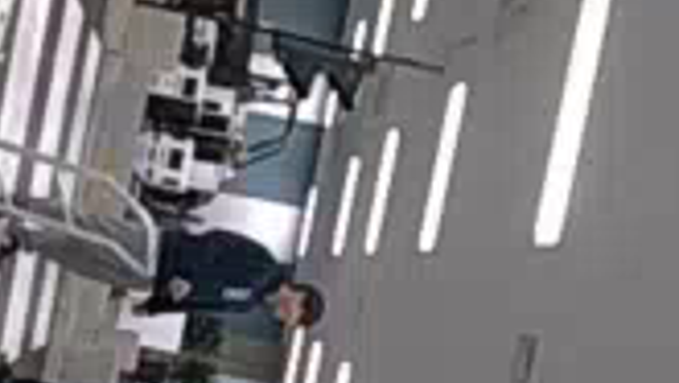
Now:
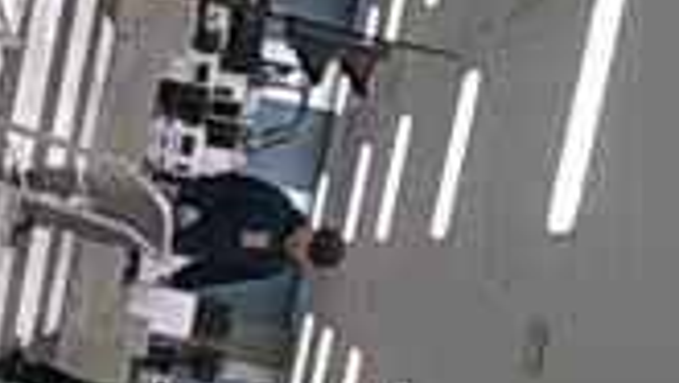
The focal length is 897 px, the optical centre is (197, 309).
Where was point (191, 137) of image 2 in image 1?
[179, 152]
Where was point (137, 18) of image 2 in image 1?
[124, 33]
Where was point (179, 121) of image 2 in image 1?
[166, 135]
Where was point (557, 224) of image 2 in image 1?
[544, 236]
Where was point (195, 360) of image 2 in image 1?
[185, 374]
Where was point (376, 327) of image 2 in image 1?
[366, 341]
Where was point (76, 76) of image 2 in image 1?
[62, 92]
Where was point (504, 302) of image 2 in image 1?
[492, 315]
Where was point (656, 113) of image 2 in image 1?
[640, 125]
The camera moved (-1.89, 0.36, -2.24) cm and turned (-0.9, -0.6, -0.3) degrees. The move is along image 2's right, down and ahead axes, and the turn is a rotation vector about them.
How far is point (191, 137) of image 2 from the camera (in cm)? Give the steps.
In image 1: (179, 152)
Lens distortion: small
Corrected for the turn = (179, 152) rotated by (0.9, 0.6, 0.3) degrees = (189, 137)
Parallax in x = 189 - 191 = -2 px, too small to triangulate
Estimated depth: about 944.8 cm
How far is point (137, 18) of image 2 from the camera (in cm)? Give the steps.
In image 1: (124, 33)
Lens distortion: small
Corrected for the turn = (124, 33) rotated by (0.9, 0.6, 0.3) degrees = (135, 17)
Parallax in x = 135 - 137 = -2 px, too small to triangulate
Estimated depth: about 657.0 cm
